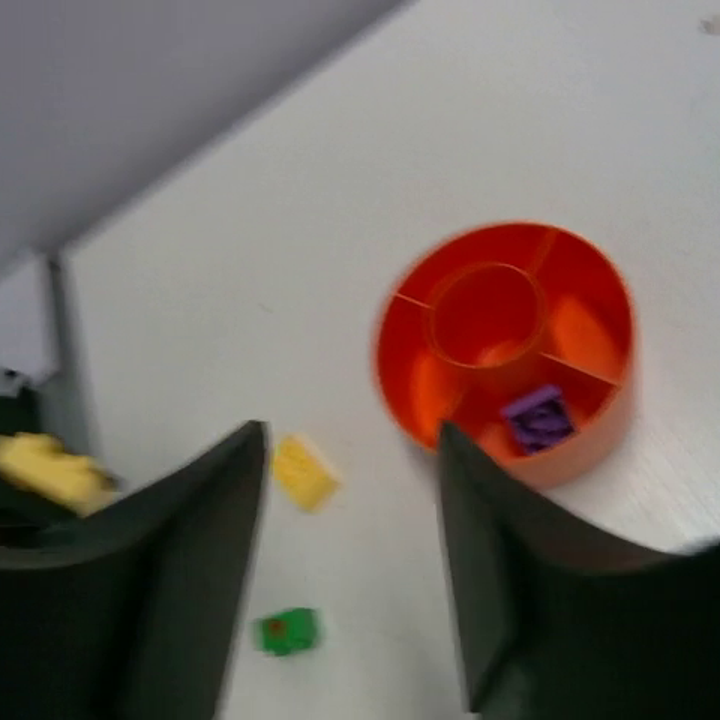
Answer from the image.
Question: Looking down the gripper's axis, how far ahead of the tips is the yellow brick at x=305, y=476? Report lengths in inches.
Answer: 5.1 in from the fingertips.

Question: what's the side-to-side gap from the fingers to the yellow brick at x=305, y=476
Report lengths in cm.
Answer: Looks like 4.7 cm to the left.

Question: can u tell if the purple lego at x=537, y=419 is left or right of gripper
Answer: Looks like right.

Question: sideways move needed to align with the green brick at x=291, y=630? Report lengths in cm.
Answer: Just about 4.9 cm to the left.

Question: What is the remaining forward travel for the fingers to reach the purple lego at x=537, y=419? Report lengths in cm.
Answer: 10.0 cm or so.

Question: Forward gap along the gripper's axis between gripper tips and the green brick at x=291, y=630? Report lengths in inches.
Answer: It's 1.0 in.

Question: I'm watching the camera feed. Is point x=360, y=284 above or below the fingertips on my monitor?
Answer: Point x=360, y=284 appears above the fingertips in the photo.

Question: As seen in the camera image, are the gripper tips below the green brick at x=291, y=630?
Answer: No.

